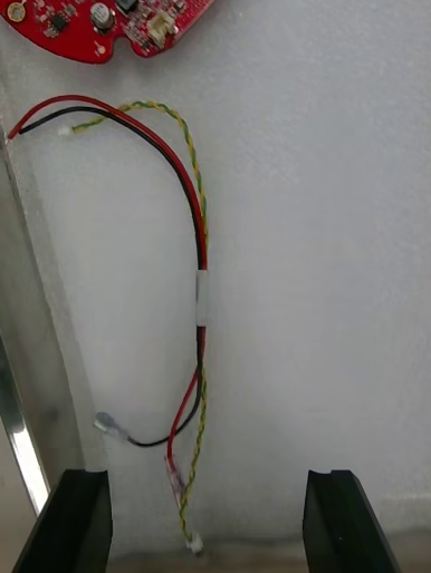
Along the camera's viewing axis, the spot at x=214, y=287 is 17.7 centimetres out.
The distance from the camera to the spot at x=290, y=489 is 20.0 centimetres.
The segment joining the spot at x=12, y=42 and the spot at x=365, y=391 has a length of 19.4 centimetres.
As far as I can tell, the spot at x=42, y=431 is 18.4 centimetres from the camera.
Taking depth into account, the spot at x=310, y=94 and the spot at x=401, y=407 are 12.9 centimetres apart.
Along the camera's viewing axis, the spot at x=401, y=407 is 18.3 centimetres out.
